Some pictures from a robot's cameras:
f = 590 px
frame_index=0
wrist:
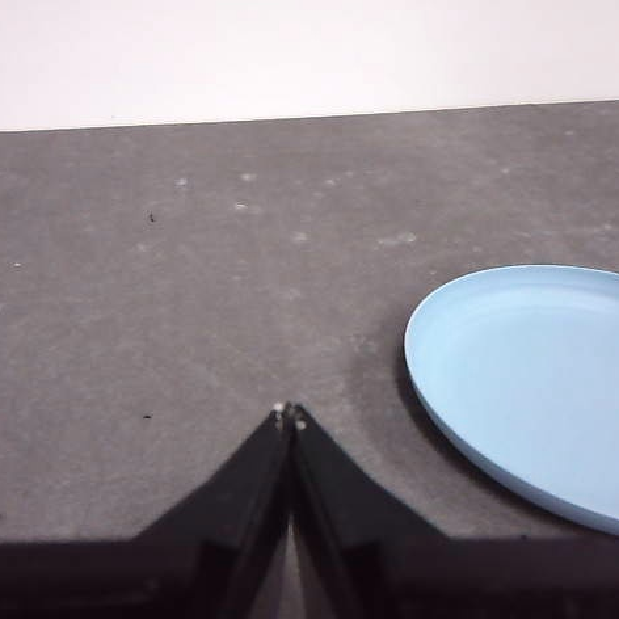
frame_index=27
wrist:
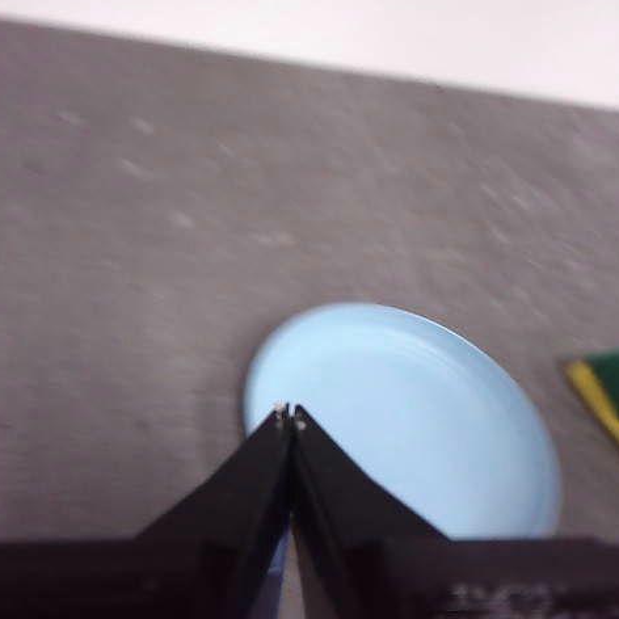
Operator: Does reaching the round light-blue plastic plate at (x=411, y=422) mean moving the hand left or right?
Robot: right
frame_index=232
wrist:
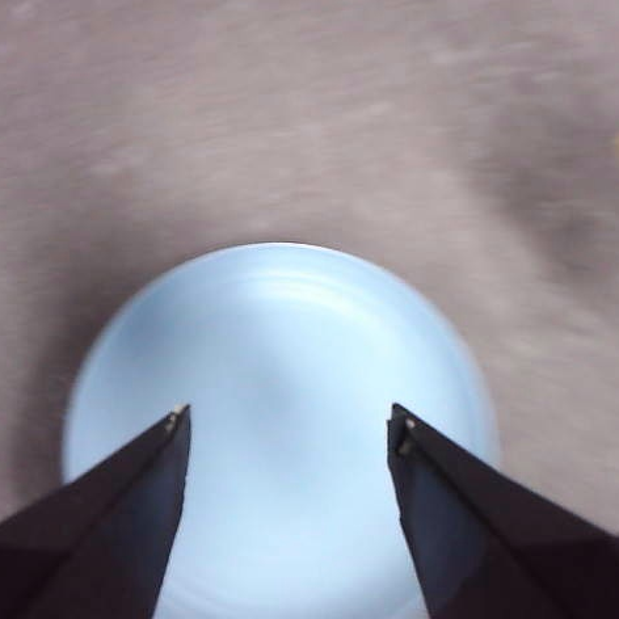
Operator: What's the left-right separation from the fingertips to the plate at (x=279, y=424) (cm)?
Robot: left by 0.5 centimeters
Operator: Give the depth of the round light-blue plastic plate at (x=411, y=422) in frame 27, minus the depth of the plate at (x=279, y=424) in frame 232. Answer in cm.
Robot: 9.4 centimeters
